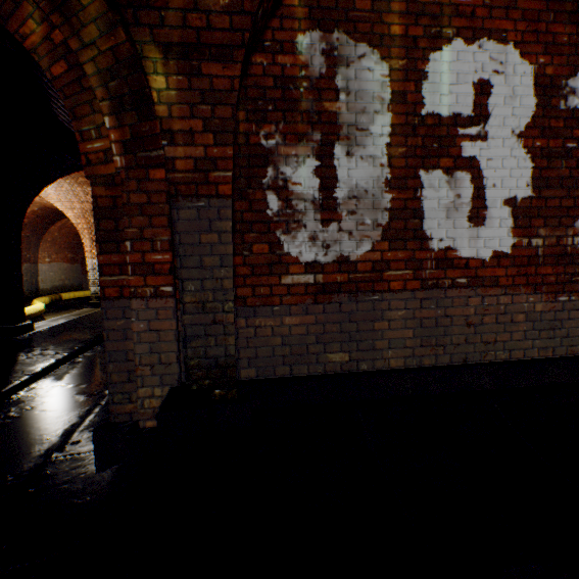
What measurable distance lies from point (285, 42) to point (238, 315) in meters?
2.32

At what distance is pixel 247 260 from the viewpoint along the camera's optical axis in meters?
2.83

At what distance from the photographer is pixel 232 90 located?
244 cm

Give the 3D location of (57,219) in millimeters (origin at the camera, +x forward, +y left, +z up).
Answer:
(16296, 11890, 3596)

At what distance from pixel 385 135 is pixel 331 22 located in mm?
1019

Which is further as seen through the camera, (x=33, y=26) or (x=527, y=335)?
(x=527, y=335)

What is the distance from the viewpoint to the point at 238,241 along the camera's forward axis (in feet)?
9.22

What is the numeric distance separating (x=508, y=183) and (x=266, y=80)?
2.41m

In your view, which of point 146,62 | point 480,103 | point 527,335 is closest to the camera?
point 146,62

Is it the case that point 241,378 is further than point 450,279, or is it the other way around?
point 450,279

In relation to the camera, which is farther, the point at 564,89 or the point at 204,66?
the point at 564,89

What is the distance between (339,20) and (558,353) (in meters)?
3.76

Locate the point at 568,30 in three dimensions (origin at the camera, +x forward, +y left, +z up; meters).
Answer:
(3.16, -2.55, 2.38)

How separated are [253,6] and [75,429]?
437 cm

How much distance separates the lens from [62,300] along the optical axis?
1679 cm

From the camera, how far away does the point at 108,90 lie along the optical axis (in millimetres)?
2448

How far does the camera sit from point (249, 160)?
109 inches

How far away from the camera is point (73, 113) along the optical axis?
2554 millimetres

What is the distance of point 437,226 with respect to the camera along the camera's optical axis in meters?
3.10

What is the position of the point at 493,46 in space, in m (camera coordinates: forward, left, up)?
(3.06, -1.83, 2.18)

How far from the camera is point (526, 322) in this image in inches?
131

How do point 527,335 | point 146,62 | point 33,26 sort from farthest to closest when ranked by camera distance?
point 527,335, point 33,26, point 146,62

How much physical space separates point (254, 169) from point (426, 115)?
1.62 meters
